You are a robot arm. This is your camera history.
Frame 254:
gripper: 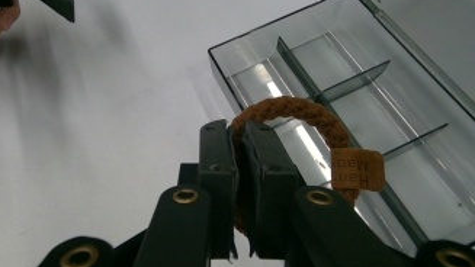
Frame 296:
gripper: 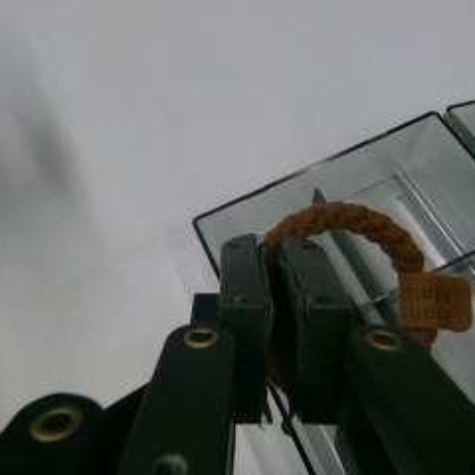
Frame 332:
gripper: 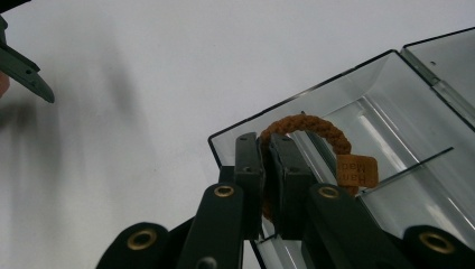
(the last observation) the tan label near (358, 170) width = 0.013 meters
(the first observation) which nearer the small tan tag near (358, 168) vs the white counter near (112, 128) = The small tan tag
